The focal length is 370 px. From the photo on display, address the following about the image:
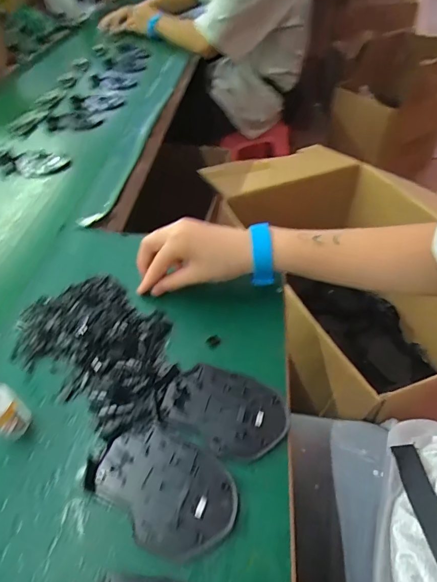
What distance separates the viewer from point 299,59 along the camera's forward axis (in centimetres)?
120.6

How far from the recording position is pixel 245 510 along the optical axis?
27.7 centimetres

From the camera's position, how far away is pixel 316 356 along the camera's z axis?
55.6cm

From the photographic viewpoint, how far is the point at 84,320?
0.382m

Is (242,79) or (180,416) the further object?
(242,79)

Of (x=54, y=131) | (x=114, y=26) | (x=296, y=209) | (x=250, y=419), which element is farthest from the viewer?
(x=114, y=26)

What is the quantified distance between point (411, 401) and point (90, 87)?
0.947m

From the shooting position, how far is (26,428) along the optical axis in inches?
12.70

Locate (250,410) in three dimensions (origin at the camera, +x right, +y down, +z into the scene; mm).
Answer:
(28, 105, 330)

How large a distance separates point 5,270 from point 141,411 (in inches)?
11.53

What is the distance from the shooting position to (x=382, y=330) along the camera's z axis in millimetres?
888

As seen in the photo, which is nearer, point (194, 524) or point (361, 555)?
point (194, 524)

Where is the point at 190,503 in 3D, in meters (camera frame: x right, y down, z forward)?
(-0.021, 0.159, 0.282)

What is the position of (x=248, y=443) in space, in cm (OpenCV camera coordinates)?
(2.5, 12.6, 31.0)

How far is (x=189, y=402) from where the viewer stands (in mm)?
337

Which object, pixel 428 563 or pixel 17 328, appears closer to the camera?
pixel 428 563

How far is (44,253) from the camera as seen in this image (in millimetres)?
492

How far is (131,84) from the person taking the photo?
2.893ft

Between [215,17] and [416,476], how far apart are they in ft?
3.572

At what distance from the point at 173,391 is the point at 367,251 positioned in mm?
239

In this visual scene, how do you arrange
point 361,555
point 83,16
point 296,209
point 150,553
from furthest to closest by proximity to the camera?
point 83,16 → point 296,209 → point 361,555 → point 150,553

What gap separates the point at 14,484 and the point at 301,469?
0.966ft

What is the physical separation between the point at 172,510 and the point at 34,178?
551 mm
